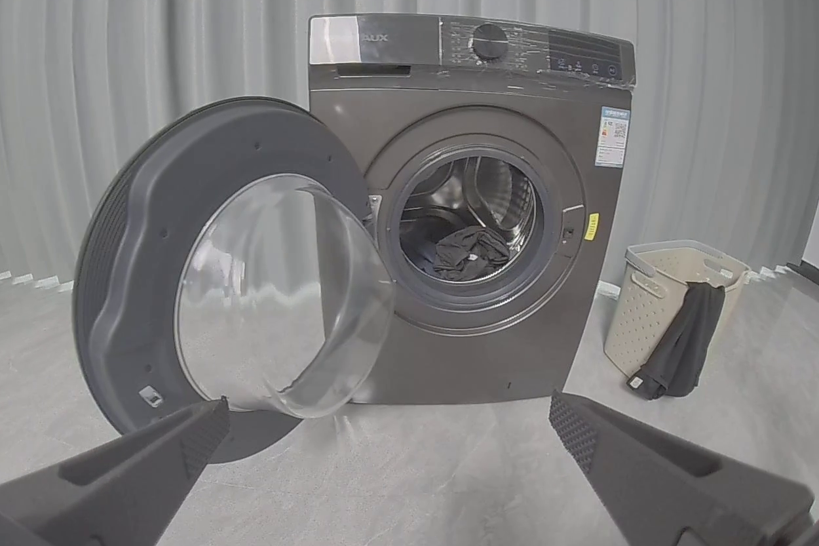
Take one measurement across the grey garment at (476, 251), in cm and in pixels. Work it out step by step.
Actual span ≈ 18.5 cm
Edge pixels: (435, 263), (506, 243)
Apparent span = √((506 - 435)² + (263 - 243)²) = 74 px
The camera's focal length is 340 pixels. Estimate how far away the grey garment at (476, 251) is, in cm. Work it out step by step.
Distance = focal length × actual span / apparent span = 340 × 18.5 / 74 = 85.0 cm
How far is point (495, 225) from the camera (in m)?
0.910
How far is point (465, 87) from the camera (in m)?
0.530
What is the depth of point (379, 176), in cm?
59.9
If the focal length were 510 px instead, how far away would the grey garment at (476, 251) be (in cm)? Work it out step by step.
Distance = focal length × actual span / apparent span = 510 × 18.5 / 74 = 127.5 cm
